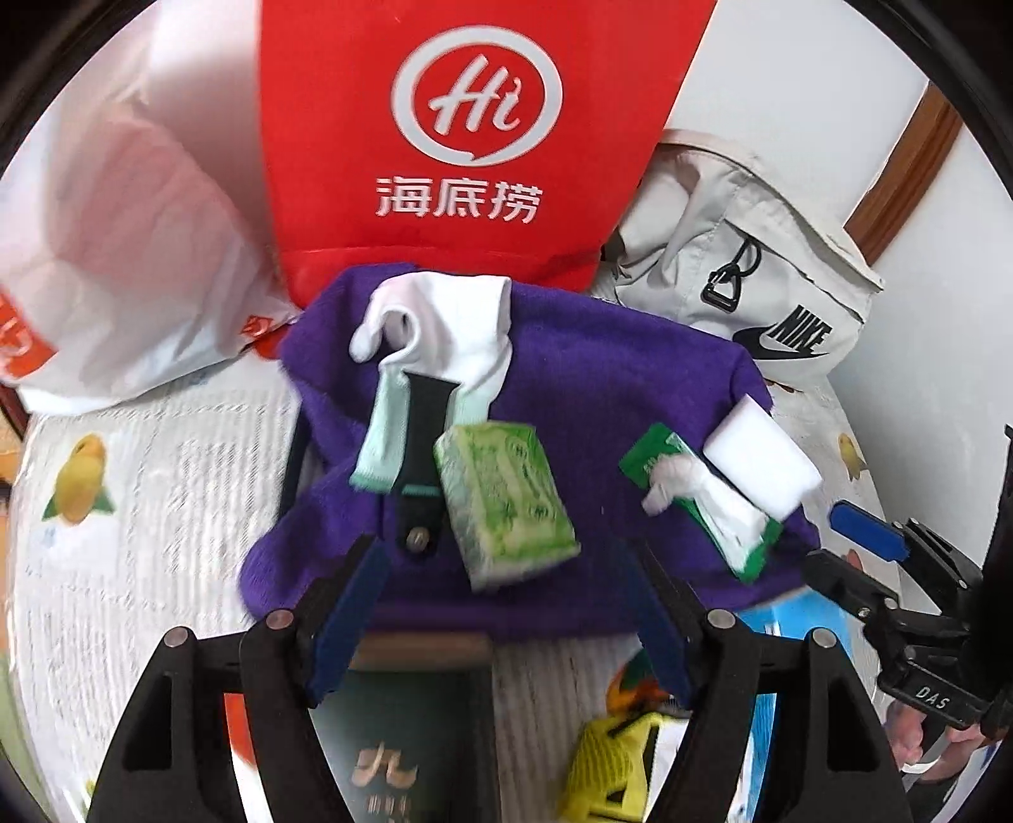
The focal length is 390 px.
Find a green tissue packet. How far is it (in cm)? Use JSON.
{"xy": [511, 527], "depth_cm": 16.8}
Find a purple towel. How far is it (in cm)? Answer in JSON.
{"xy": [596, 373], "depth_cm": 27.1}
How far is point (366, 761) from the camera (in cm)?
8.9
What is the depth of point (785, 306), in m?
0.25
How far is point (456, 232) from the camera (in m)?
0.22
